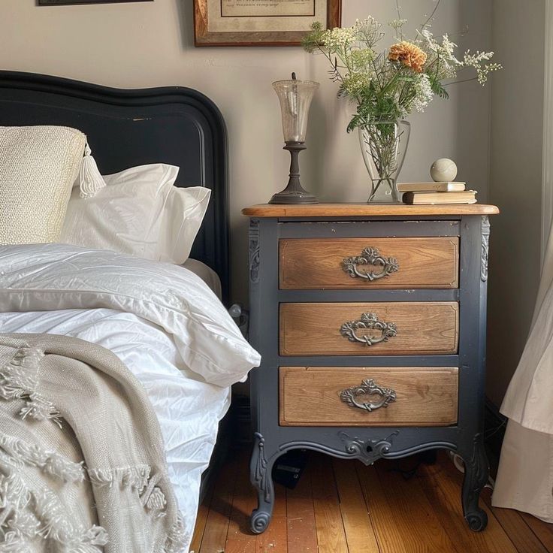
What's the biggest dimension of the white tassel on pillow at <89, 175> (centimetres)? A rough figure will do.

I'd guess 12 cm.

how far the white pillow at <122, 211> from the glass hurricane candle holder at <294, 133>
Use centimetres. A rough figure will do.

My estimate is 41 cm.

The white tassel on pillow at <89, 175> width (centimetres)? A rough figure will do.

Somewhere near 5 cm.

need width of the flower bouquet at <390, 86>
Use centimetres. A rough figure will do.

My estimate is 41 cm.

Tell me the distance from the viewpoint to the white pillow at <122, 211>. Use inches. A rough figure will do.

About 81 in from the camera.

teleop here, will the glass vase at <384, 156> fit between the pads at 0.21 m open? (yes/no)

Yes

